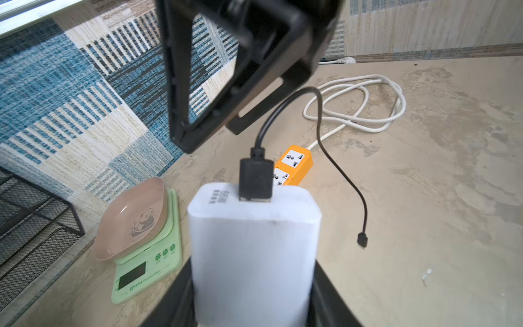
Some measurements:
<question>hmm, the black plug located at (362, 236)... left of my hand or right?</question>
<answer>right</answer>
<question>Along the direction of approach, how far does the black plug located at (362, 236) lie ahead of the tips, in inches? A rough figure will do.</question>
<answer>5 in</answer>
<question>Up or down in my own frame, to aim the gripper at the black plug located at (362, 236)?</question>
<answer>down</answer>
